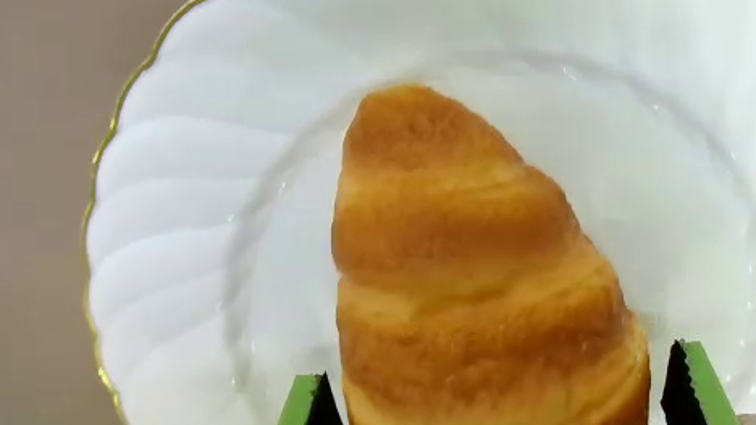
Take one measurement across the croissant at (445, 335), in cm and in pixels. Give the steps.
Physical size ~ 6.3 cm
Edge pixels: (339, 346), (633, 318)
Size in the image = sqrt((633 - 339)**2 + (346 - 318)**2) = 295 px
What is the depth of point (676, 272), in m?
0.142
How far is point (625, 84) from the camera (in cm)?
12.5
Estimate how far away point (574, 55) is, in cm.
12.2
